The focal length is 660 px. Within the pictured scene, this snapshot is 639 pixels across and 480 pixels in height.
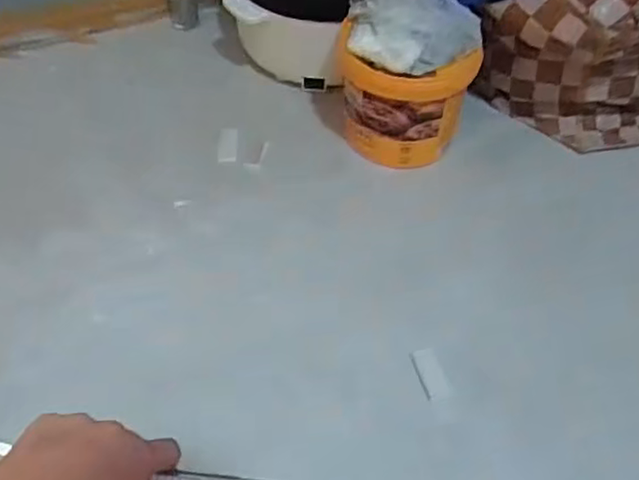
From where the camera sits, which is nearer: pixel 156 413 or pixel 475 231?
pixel 156 413

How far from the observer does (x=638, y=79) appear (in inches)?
35.47

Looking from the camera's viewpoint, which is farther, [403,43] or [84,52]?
[84,52]

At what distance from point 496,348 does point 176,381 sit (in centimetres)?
35.4

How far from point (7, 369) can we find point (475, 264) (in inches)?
21.45

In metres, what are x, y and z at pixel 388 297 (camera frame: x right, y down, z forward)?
(0.079, 0.066, 0.750)

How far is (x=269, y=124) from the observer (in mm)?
922

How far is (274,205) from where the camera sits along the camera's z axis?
83.8 cm

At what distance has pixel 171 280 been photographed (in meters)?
0.789

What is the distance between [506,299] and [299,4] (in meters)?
0.529

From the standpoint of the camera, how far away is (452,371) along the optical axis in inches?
27.97

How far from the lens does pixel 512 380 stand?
0.712 meters

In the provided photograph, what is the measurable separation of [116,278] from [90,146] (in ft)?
0.733

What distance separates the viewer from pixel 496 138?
0.902m

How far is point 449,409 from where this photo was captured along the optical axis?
685 millimetres

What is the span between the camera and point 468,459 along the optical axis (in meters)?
0.660

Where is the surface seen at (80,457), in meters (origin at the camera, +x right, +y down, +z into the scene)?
(-0.141, 0.128, 0.393)

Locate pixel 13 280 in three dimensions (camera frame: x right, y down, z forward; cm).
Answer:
(-36.1, 4.8, 79.0)

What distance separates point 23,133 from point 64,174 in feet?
0.307

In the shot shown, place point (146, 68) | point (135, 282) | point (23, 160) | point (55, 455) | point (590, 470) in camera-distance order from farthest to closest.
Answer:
1. point (146, 68)
2. point (23, 160)
3. point (135, 282)
4. point (590, 470)
5. point (55, 455)

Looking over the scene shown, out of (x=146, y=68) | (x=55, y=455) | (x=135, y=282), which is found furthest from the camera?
(x=146, y=68)

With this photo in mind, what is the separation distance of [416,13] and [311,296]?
369 millimetres
